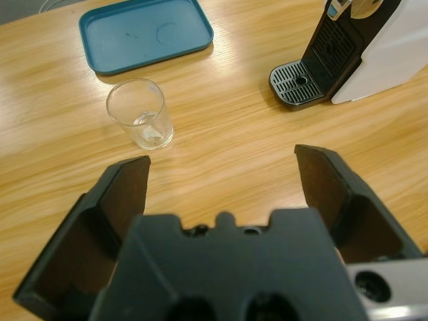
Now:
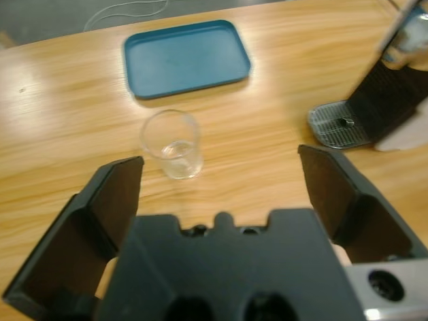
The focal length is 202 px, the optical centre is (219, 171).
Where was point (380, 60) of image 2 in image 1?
[326, 14]
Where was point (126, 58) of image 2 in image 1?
[84, 35]
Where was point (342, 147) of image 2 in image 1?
[299, 102]
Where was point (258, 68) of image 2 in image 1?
[220, 35]
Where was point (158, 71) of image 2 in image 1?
[118, 46]
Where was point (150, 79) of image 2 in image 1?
[111, 54]
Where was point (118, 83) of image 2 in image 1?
[79, 62]
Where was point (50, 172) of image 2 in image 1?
[21, 157]
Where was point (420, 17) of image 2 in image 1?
out of view
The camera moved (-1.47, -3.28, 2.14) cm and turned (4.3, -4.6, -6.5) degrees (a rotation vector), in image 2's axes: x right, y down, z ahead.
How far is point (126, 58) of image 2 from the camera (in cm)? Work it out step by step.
Match in image 1: (84, 35)
Lens distortion: small
Corrected for the turn = (84, 35) rotated by (-4.3, 4.6, 6.5) degrees = (125, 49)
Disparity in y = 49 - 58 = -9 px, too small to triangulate
Depth by eye: about 39.8 cm
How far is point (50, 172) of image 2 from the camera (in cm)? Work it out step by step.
Match in image 1: (21, 157)
Lens distortion: small
Corrected for the turn = (21, 157) rotated by (-4.3, 4.6, 6.5) degrees = (53, 153)
Disparity in y = 153 - 172 = -19 px
Pixels from centre = 153 - 171 = -18 px
Depth = (focal length * move down - pixels from centre * move ahead) / disparity = (202 * (-3.28) - (-18) * 2.14) / (-19) = (-662.56 - (-38.52)) / (-19) = -624.04 / (-19) = 32.8 cm
